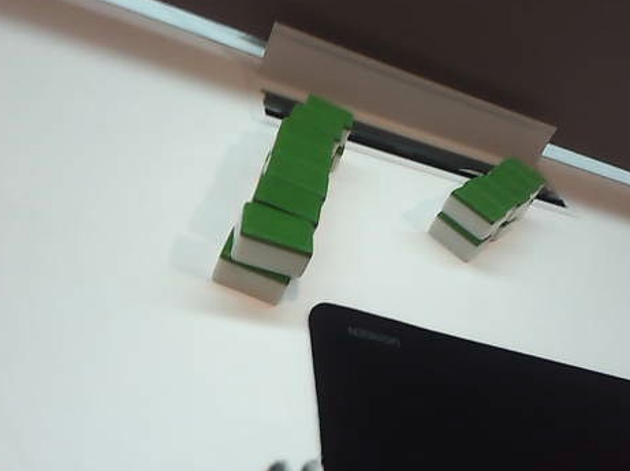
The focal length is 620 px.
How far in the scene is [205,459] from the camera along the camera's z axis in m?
0.276

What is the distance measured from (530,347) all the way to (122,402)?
0.299 metres

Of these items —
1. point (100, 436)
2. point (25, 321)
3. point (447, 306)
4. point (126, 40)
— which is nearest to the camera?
point (100, 436)

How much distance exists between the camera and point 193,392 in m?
0.302

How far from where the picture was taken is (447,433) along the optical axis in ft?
1.123

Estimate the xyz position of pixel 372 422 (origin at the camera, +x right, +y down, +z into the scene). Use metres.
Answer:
(0.030, 0.099, 0.327)

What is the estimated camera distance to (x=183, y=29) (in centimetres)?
66.6

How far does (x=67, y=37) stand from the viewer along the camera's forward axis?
0.543 metres

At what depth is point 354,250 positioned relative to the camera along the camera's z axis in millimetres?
461

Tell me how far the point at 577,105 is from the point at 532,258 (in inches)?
11.73

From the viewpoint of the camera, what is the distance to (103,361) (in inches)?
11.69

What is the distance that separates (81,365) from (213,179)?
0.652ft

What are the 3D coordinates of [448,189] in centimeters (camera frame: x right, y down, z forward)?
(13.5, -4.7, 62.0)

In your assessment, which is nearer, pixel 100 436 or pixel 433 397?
pixel 100 436

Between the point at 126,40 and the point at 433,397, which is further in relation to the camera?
the point at 126,40

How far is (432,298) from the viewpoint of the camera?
452 millimetres

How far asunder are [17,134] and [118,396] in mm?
209

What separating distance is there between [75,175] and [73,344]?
0.140 metres

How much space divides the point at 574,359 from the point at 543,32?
15.97 inches

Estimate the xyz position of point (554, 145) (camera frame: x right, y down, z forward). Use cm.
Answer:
(31.5, -11.9, 80.7)

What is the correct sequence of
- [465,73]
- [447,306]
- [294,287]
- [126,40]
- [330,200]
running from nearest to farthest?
[294,287]
[447,306]
[330,200]
[126,40]
[465,73]

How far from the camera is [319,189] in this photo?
1.361 ft

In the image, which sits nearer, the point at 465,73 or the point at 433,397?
the point at 433,397
